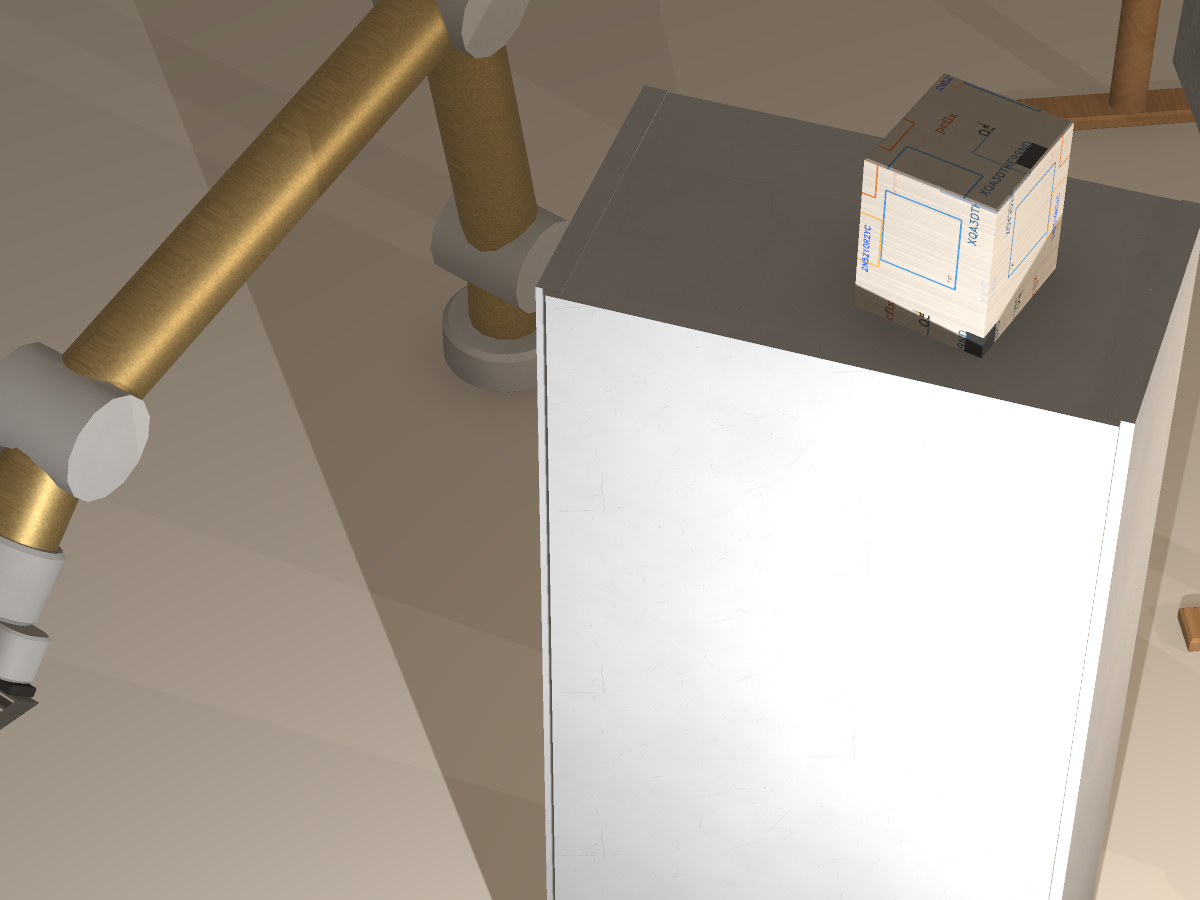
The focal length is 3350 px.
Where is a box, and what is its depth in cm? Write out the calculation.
Pixel: (961, 214)
Edges: (915, 330), (1004, 96)
Size in the image = √((1004 − 915)² + (330 − 96)²) = 250 px
Real size ≈ 10.8 cm
Distance from the camera = focal length × real size / size in the image = 3350 × 10.8 / 250 = 144.7 cm
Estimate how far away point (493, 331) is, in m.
2.25
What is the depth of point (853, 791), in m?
1.65
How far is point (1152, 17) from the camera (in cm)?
240.6
